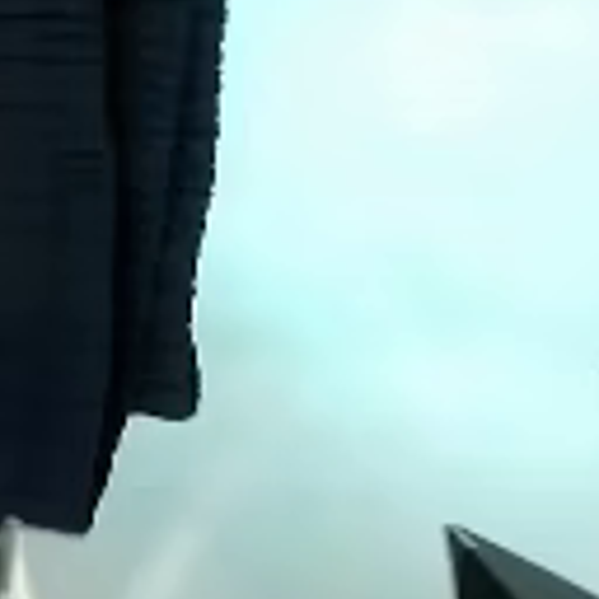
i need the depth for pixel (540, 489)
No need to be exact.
287 millimetres

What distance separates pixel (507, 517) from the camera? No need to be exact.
291 millimetres

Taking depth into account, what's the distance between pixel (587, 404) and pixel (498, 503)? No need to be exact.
36 millimetres

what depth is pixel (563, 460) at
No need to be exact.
283 millimetres

